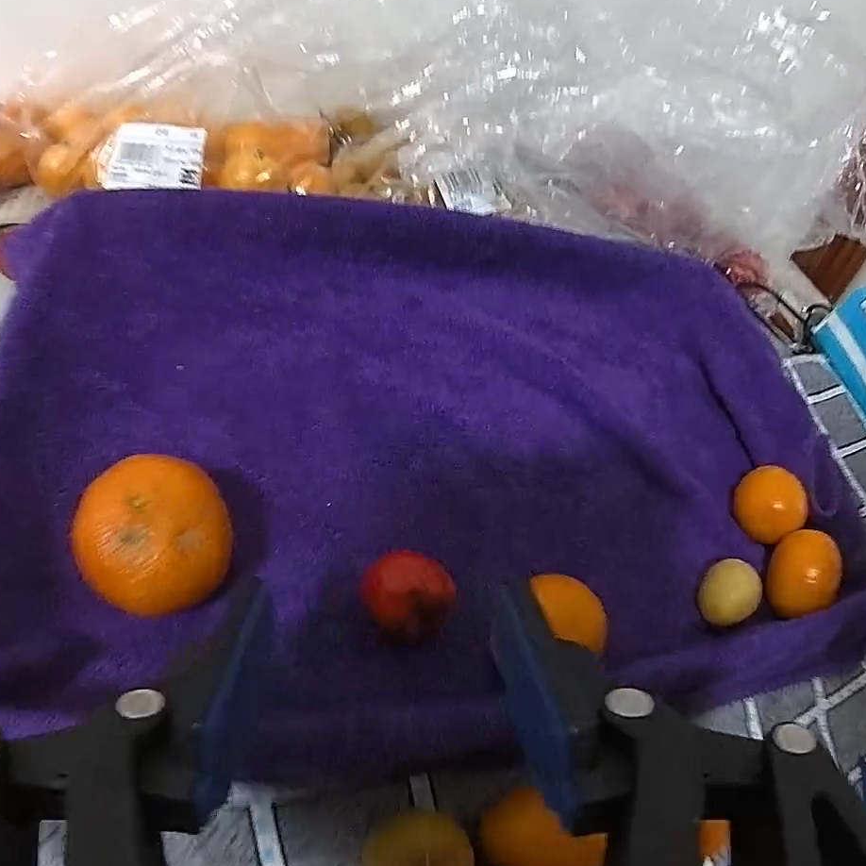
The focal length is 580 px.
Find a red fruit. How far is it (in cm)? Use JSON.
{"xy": [406, 588], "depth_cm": 14.7}
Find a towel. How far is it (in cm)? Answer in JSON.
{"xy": [506, 400], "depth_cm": 22.5}
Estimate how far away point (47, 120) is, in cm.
24.2
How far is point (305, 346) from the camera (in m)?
0.218
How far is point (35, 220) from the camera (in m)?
0.200
